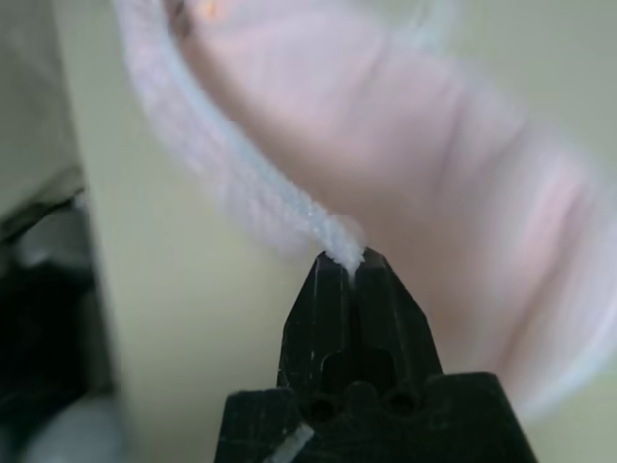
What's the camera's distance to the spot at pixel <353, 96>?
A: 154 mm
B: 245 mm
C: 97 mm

B

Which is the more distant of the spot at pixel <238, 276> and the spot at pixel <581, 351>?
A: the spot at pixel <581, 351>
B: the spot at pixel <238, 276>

B

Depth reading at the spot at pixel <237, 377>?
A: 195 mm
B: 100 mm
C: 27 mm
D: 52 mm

A

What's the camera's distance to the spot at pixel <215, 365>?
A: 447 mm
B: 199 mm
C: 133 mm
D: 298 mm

B

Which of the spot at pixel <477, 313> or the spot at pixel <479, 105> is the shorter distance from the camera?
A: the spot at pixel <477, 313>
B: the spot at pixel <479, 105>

A

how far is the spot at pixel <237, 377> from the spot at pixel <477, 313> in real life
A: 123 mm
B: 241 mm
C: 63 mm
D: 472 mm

A

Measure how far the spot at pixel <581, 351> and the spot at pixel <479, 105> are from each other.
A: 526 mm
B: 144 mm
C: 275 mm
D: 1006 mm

B

